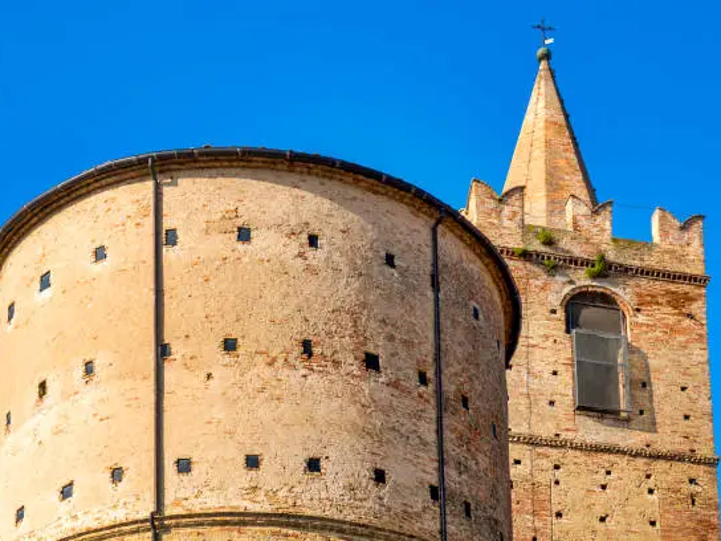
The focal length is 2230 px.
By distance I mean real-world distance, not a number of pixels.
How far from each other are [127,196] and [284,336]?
364 cm

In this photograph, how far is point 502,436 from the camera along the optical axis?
37831mm

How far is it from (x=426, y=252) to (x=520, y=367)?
65.6 feet

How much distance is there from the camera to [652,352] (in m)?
58.6

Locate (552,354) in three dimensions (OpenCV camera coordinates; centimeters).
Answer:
(492, 216, 5722)

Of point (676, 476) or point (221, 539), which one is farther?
point (676, 476)

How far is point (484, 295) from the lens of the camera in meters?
38.3

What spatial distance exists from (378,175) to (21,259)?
20.0 feet

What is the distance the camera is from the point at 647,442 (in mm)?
56929

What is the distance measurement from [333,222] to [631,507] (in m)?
22.3

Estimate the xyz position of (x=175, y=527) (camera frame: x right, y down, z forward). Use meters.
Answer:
(-2.73, 3.79, 32.89)

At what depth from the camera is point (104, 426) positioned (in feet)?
112

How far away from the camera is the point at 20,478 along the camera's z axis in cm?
3506

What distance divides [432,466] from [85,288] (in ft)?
20.3

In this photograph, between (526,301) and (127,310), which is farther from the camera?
(526,301)

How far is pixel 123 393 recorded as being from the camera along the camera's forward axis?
112 feet

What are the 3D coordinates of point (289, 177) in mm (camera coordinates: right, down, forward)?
(-1144, -1508, 35899)

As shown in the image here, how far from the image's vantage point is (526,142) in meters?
63.5

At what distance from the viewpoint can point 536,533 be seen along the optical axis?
179ft

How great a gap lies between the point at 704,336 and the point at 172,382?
1101 inches

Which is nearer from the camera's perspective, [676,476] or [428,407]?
[428,407]
